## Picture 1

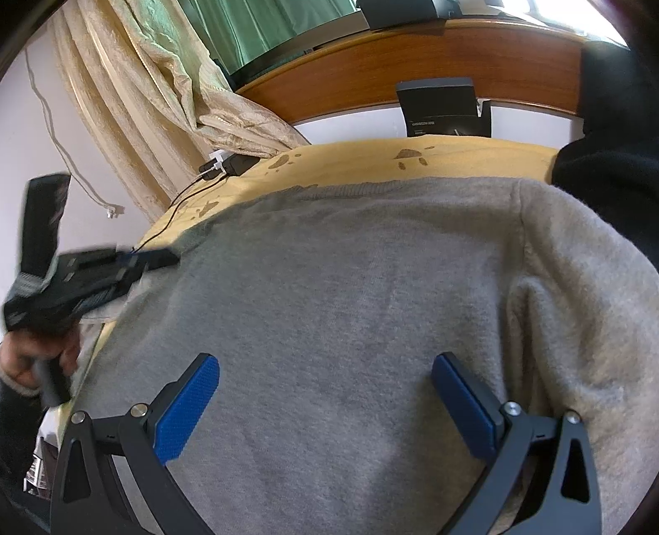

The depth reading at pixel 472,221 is 15 cm.
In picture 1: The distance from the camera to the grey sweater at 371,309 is 14 cm.
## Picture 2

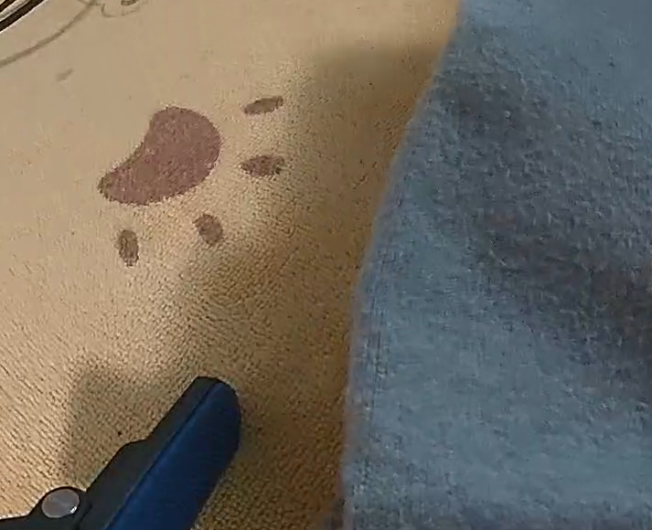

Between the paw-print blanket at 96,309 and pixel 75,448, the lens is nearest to pixel 75,448.
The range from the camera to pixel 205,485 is 10 cm.
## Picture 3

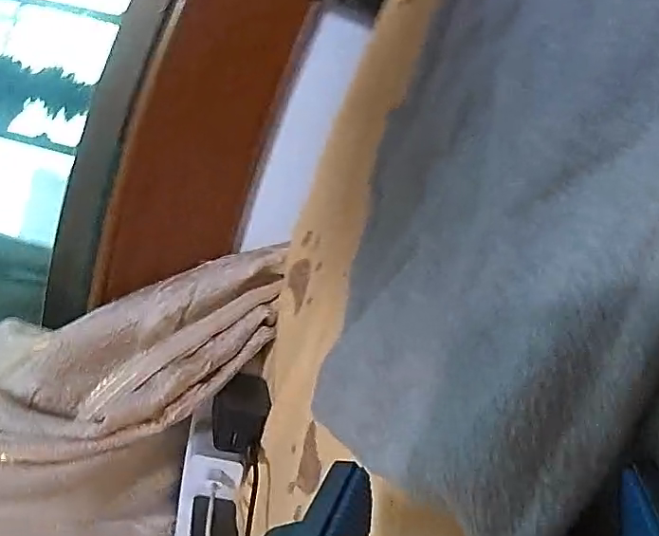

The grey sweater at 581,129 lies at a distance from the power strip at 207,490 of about 43 cm.
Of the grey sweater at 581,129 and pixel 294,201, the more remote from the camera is pixel 294,201.
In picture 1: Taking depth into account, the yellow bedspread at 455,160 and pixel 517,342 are 21 cm apart.
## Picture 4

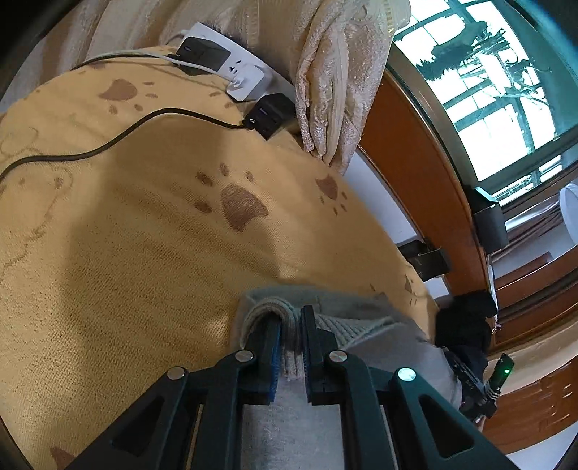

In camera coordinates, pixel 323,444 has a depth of 10 cm.
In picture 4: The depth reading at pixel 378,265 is 29 cm.
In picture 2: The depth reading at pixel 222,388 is 11 cm.
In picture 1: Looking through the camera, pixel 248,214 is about 29 cm away.
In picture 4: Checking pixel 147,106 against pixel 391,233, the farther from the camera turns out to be pixel 391,233.
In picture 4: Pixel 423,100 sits 27 cm from the camera.
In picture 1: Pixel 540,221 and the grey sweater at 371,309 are 12 cm apart.
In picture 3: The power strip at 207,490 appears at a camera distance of 47 cm.
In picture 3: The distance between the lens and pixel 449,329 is 17 cm.
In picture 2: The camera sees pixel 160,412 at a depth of 12 cm.
